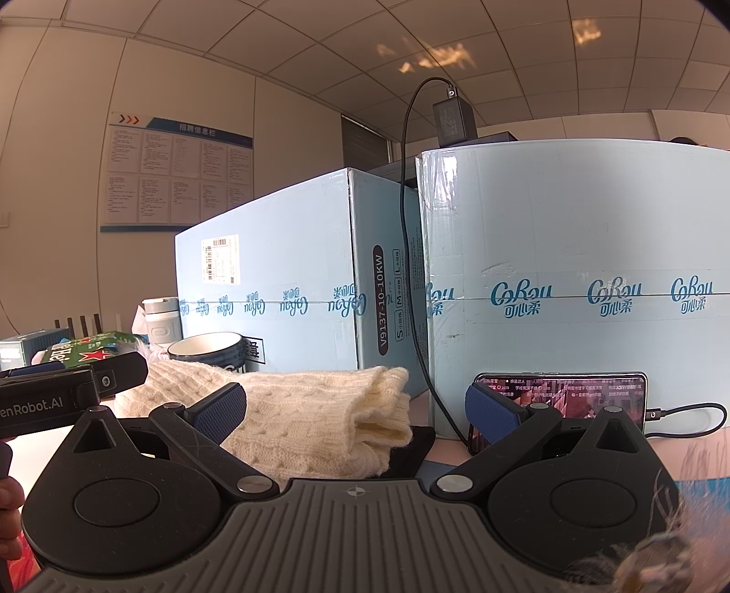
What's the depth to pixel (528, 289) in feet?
0.8 ft

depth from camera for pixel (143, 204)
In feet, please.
5.6 ft

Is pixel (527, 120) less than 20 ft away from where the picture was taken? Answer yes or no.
Yes

